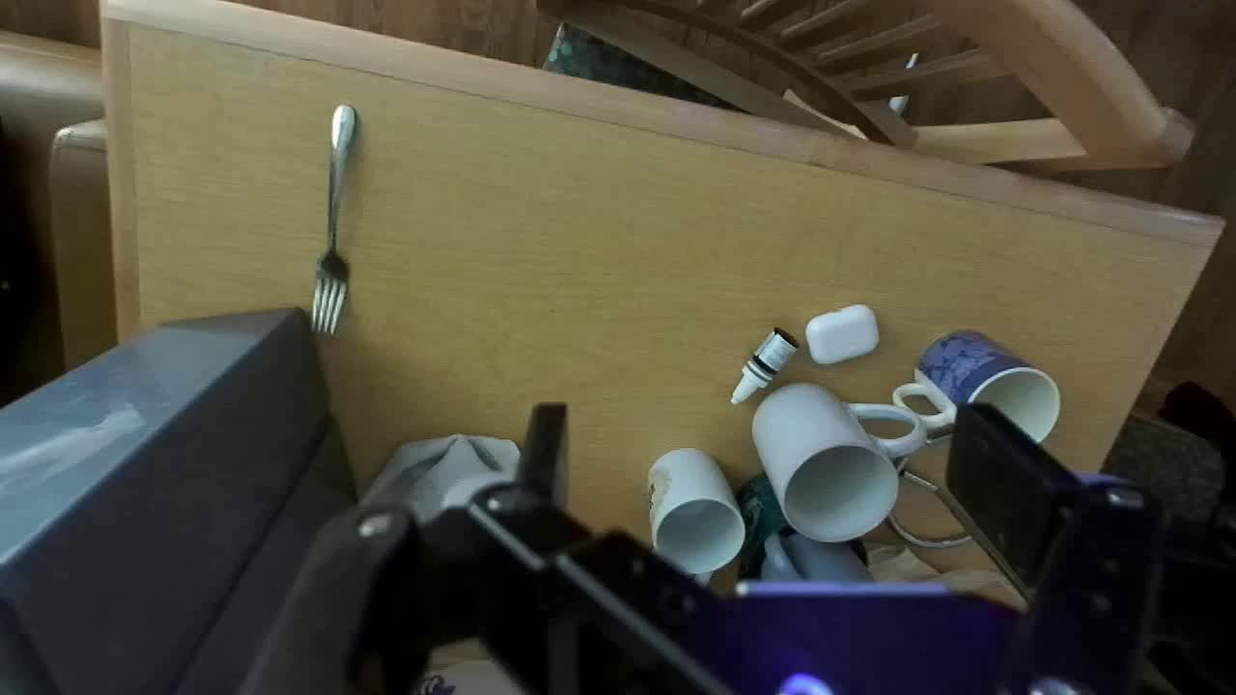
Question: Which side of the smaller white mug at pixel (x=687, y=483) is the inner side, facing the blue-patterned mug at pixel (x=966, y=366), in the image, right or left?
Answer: right

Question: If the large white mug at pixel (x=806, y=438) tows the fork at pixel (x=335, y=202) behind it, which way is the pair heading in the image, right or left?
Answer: right

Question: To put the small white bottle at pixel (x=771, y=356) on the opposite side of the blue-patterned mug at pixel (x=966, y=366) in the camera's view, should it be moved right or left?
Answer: right

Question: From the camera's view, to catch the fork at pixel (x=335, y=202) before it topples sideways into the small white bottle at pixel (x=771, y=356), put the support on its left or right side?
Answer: right

